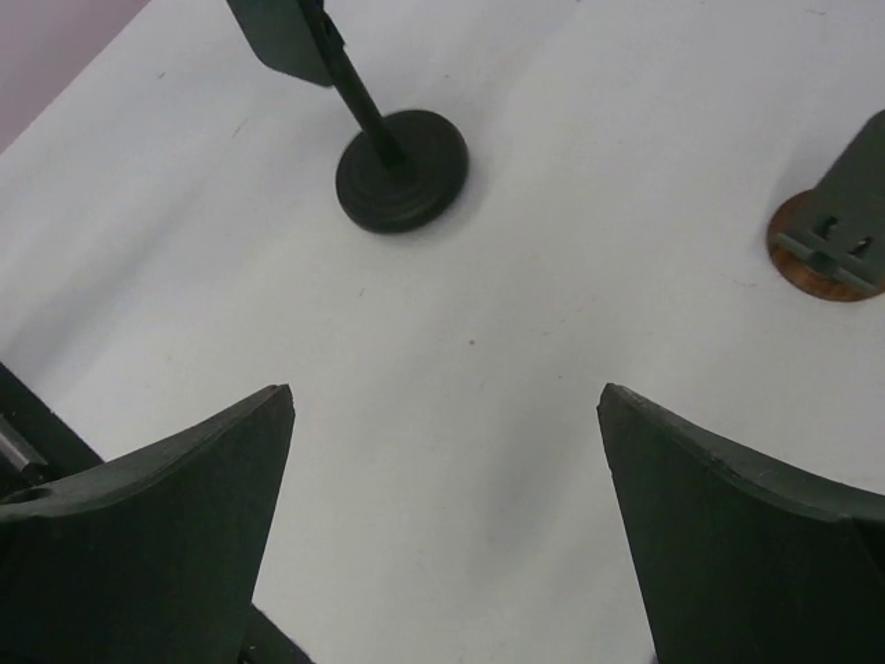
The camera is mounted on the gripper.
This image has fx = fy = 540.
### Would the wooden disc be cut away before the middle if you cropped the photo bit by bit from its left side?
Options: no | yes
no

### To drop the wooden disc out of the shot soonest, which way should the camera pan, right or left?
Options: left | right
left

